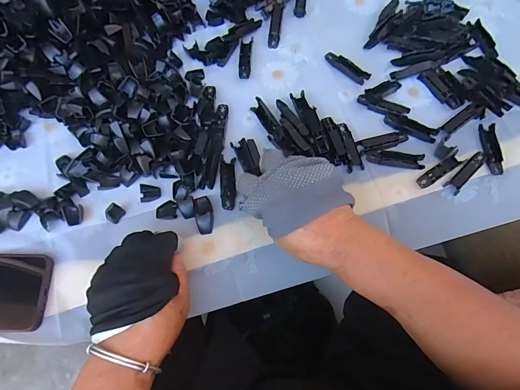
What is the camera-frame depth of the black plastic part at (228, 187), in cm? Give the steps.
Opposite edges: (227, 161), (228, 210)
Actual span parallel to the image plane ≈ 5.5 cm
Span in pixels = sqrt((228 - 227)^2 + (210 - 161)^2) = 49 px
Focal length ≈ 350 px
Distance from the camera = focal length * actual span / span in pixels = 350 * 5.5 / 49 = 39.3 cm
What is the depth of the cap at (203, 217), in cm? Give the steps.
Opposite edges: (201, 196), (206, 234)
Actual span parallel to the image plane ≈ 4.2 cm
Span in pixels = sqrt((206 - 201)^2 + (234 - 196)^2) = 38 px
Distance from the camera = focal length * actual span / span in pixels = 350 * 4.2 / 38 = 38.7 cm
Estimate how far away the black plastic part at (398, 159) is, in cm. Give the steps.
Opposite edges: (365, 157), (424, 165)
Actual span parallel to the image plane ≈ 7.0 cm
Span in pixels = sqrt((424 - 365)^2 + (165 - 157)^2) = 60 px
Distance from the camera = focal length * actual span / span in pixels = 350 * 7.0 / 60 = 40.8 cm
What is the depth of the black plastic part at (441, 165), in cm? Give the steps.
Opposite edges: (415, 182), (458, 150)
Actual span parallel to the image plane ≈ 6.1 cm
Span in pixels = sqrt((458 - 415)^2 + (182 - 150)^2) = 54 px
Distance from the camera = focal length * actual span / span in pixels = 350 * 6.1 / 54 = 39.5 cm
